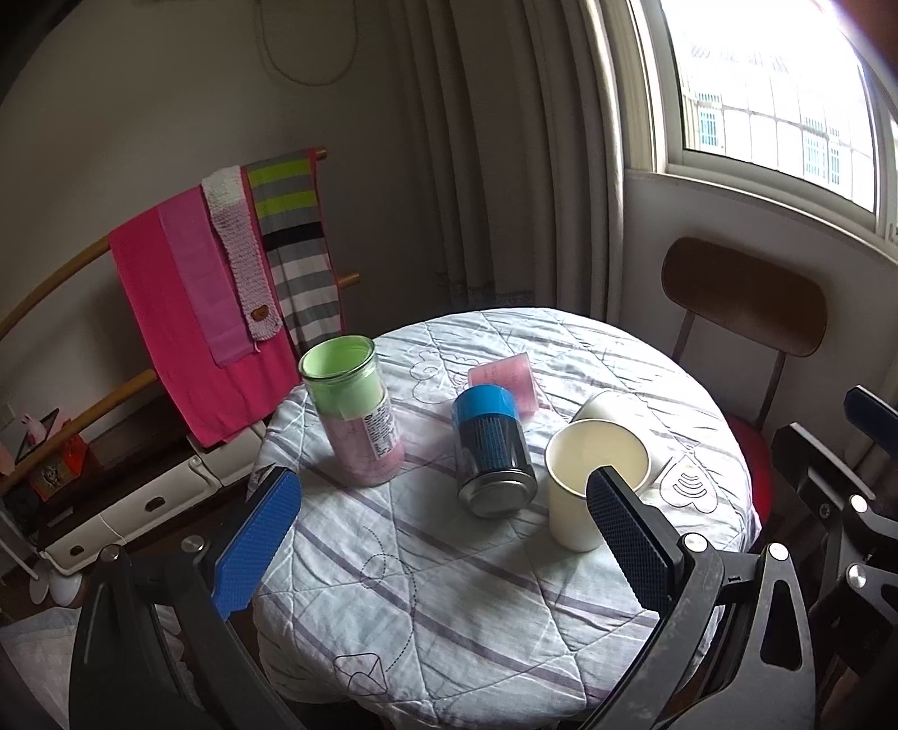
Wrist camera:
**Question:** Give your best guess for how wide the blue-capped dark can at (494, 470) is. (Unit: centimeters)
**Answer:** Around 5.9 cm, I'd say.

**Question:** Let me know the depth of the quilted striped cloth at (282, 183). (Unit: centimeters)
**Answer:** Estimated at 85.6 cm.

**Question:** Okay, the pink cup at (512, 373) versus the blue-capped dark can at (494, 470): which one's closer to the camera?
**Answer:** The blue-capped dark can is nearer.

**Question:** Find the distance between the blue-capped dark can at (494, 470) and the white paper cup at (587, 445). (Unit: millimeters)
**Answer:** I get 71 mm.

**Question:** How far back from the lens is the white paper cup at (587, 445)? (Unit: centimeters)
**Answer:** Looks like 23.0 cm.

